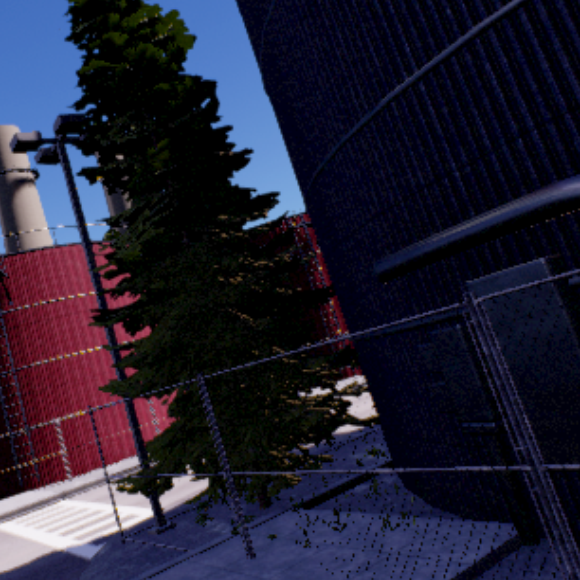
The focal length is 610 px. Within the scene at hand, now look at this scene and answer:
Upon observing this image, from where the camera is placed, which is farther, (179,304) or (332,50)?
(179,304)

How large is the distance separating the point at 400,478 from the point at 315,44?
8449 millimetres

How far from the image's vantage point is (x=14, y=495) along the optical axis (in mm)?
29140

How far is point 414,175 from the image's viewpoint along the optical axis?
28.6 ft

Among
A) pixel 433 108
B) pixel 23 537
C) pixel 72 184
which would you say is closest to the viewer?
pixel 433 108

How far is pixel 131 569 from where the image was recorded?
38.2ft

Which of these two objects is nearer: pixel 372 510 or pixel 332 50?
pixel 332 50

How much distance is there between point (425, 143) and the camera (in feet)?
27.6

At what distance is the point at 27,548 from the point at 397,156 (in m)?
14.8

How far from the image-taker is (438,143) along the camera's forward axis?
8257 mm

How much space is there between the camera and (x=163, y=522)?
1403cm

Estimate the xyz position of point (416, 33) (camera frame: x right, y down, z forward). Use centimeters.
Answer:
(158, -339, 814)

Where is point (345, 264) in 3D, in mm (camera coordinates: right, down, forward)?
(929, -509, 11352)

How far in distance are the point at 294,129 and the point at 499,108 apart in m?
5.13

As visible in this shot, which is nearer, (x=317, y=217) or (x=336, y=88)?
(x=336, y=88)

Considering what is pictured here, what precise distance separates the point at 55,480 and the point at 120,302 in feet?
33.7

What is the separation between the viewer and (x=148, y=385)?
40.4 ft

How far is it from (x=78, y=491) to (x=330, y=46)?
2151 cm

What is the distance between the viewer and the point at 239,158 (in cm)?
1529

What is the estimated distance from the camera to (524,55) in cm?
718

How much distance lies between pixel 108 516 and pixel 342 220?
490 inches

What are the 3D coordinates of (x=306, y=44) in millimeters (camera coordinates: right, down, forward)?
(218, -4164, 10186)

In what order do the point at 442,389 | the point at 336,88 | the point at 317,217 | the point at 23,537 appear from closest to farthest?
the point at 442,389 → the point at 336,88 → the point at 317,217 → the point at 23,537
